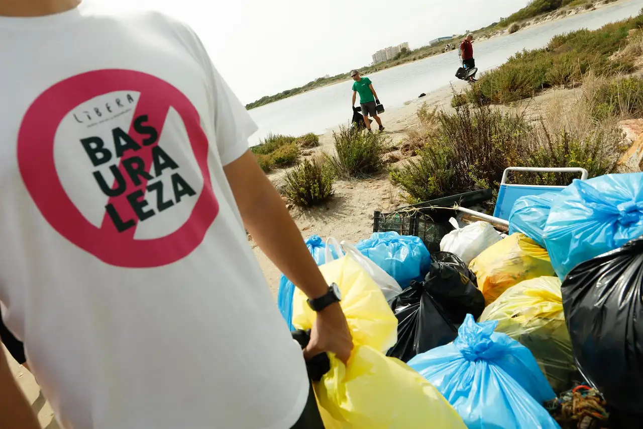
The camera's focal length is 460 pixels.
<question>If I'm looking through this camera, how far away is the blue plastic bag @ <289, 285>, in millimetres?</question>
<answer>~1522 millimetres</answer>
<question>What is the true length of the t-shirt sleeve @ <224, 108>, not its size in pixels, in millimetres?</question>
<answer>~261 millimetres</answer>
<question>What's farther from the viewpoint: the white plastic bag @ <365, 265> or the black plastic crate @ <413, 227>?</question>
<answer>the black plastic crate</answer>
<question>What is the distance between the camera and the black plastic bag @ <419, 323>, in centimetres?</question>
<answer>~145.6 centimetres</answer>
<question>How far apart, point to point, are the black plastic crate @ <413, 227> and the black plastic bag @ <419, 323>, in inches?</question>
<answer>~29.9 inches</answer>
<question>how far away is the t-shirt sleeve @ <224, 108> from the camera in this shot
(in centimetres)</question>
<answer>~82.7 centimetres</answer>
